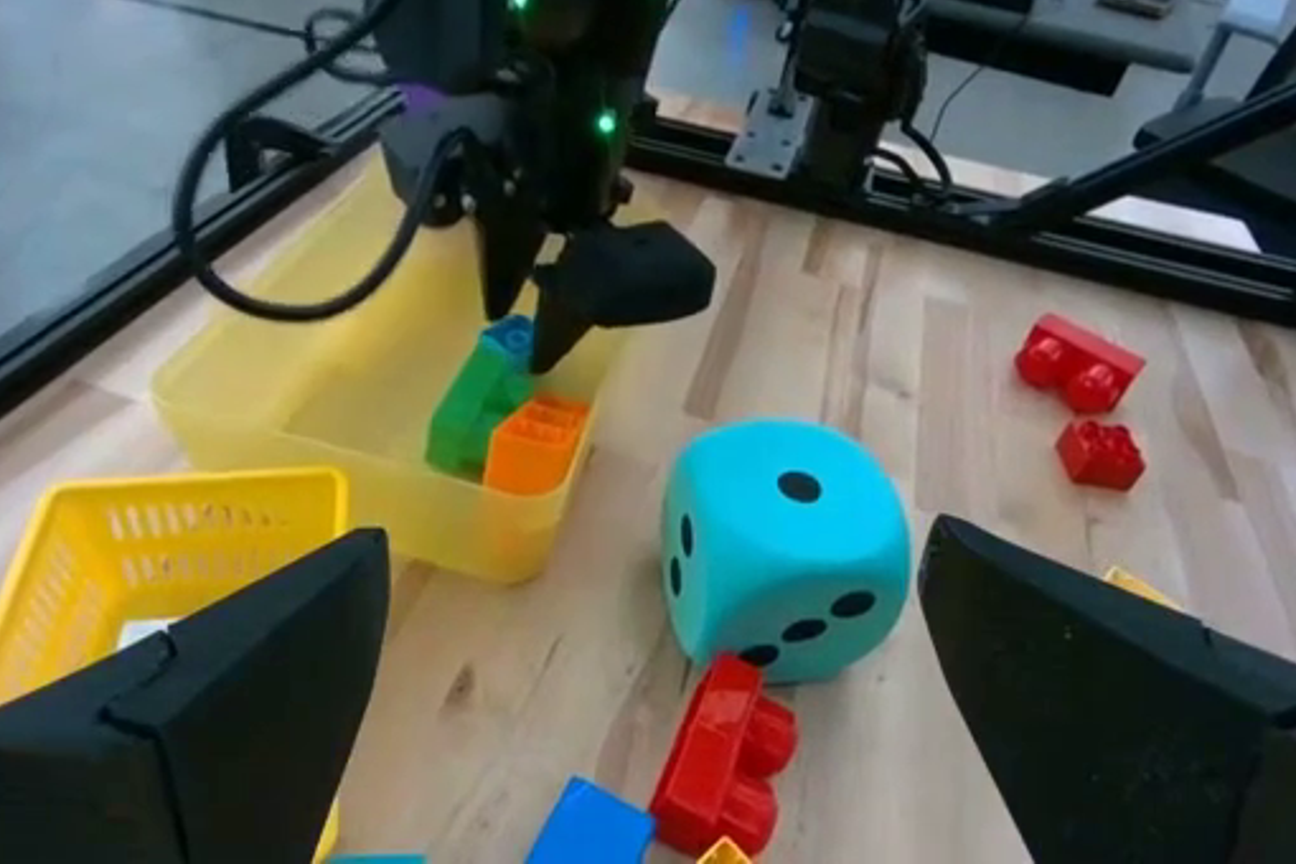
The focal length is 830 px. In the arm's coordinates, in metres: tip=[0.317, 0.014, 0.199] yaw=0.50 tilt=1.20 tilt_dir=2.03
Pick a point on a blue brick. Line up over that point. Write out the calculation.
Blue brick: pixel (600, 829)
Where the gripper would land: below the image
Error right in the image ~ 0.014 m
Error up in the image ~ 0.039 m
Image right, in the arm's axes = (cos(yaw), sin(yaw)) = (cos(0.50), sin(0.50)) = (0.878, 0.479)
Image up, in the arm's axes = (-sin(yaw), cos(yaw)) = (-0.479, 0.878)
Move = error right * image right + error up * image up = 0.014 * (0.878, 0.479) + 0.039 * (-0.479, 0.878) = (-0.006, 0.041) m
Goal = tip + move = (0.317, 0.014) + (-0.006, 0.041) = (0.311, 0.055) m
Length of the move = sqrt((-0.006)**2 + 0.041**2) = 0.041 m
Already lined up (within 0.02 m)? 0.041 >= 0.02, so no
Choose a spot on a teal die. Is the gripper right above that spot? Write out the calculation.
Teal die: pixel (786, 557)
Where the gripper would land: below the image
Error right in the image ~ 0.075 m
Error up in the image ~ 0.115 m
Image right, in the arm's axes = (cos(yaw), sin(yaw)) = (cos(0.50), sin(0.50)) = (0.878, 0.479)
Image up, in the arm's axes = (-sin(yaw), cos(yaw)) = (-0.479, 0.878)
Move = error right * image right + error up * image up = 0.075 * (0.878, 0.479) + 0.115 * (-0.479, 0.878) = (0.011, 0.137) m
Goal = tip + move = (0.317, 0.014) + (0.011, 0.137) = (0.328, 0.151) m
Length of the move = sqrt(0.011**2 + 0.137**2) = 0.137 m
Lined up (within 0.02 m)? 0.137 >= 0.02, so no
